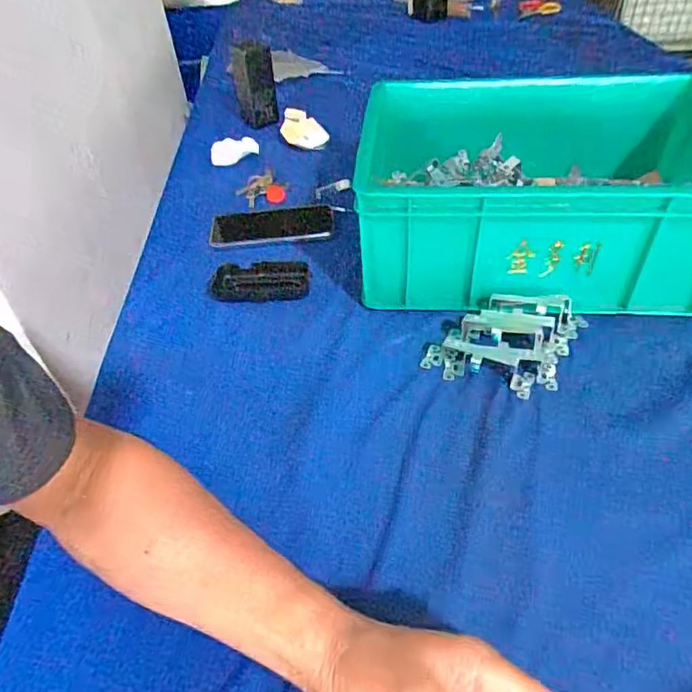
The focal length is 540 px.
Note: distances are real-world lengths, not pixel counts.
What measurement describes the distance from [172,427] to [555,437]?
0.381m

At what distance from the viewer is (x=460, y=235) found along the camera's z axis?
52.3 cm

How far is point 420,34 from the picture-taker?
1542 millimetres

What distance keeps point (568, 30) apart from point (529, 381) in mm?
1308

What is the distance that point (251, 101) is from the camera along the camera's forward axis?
1006 millimetres

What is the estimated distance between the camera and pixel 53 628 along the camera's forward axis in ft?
1.188

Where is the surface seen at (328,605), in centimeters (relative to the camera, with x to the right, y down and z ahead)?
(-1.0, 15.1, 31.1)

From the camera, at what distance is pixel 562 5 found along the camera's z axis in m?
1.376

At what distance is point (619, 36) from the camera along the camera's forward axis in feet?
4.577

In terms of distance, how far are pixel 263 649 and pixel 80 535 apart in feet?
0.482

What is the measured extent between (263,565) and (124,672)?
127 mm

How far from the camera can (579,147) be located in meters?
0.746

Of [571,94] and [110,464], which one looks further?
[571,94]

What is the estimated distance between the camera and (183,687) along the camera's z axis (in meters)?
0.354

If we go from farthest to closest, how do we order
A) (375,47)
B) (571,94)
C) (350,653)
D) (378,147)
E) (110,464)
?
(375,47), (378,147), (571,94), (110,464), (350,653)

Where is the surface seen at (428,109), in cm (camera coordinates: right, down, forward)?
(11.6, -33.2, 75.1)

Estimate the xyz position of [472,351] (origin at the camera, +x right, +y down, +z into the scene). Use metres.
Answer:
(0.120, 0.005, 0.505)

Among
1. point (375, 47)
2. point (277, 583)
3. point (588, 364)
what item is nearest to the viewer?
point (277, 583)

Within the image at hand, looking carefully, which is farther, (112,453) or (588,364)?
(588,364)

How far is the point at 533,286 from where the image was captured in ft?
1.832

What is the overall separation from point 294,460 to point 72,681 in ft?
0.815

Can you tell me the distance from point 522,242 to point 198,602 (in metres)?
0.414

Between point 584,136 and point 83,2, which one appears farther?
point 83,2
